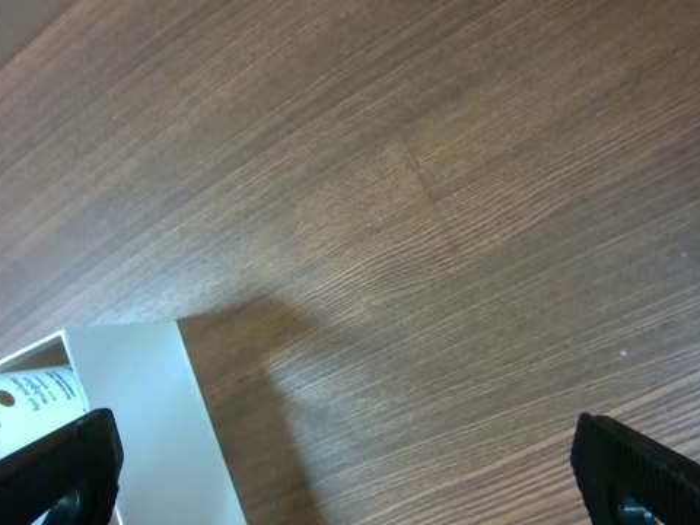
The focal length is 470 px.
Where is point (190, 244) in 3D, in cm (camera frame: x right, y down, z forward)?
(-12.7, -1.5, 38.0)

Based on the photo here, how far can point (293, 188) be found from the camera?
13.98 inches

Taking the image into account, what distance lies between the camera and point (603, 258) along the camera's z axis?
28.8 cm

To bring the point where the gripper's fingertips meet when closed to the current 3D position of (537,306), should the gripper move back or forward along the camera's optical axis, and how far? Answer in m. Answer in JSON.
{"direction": "forward", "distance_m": 0.203}

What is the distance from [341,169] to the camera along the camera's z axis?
1.129 ft

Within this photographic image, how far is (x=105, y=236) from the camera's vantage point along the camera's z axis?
16.02 inches

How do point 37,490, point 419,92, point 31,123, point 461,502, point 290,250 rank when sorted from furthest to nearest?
1. point 31,123
2. point 290,250
3. point 419,92
4. point 461,502
5. point 37,490

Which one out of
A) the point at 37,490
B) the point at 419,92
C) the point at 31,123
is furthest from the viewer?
the point at 31,123

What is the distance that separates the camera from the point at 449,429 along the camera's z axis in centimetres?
30.9

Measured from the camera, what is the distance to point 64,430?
8.0 cm

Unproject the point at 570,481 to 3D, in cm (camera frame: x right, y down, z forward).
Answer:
(13.5, 13.4, 28.5)

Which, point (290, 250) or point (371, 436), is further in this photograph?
point (290, 250)

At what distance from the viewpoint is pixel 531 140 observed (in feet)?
1.00

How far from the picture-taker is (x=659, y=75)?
0.28 meters

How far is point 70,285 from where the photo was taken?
16.35 inches

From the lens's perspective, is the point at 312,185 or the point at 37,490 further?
the point at 312,185

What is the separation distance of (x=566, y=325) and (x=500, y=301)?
0.138ft

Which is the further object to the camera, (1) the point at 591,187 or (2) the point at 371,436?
(2) the point at 371,436

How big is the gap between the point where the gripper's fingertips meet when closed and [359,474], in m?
0.26

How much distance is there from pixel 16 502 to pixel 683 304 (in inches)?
12.54

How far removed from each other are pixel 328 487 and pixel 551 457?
15.1cm

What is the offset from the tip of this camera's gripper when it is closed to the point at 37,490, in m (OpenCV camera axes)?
(-0.048, -0.001, -0.024)

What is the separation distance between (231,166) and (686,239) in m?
0.32

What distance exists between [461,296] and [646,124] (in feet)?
0.51

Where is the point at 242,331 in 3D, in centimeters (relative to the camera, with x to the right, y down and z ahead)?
(-8.1, 5.2, 36.0)

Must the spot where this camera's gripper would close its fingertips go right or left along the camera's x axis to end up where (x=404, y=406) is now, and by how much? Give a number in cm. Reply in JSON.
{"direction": "right", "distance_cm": 3.5}

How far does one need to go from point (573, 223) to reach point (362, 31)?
0.667 feet
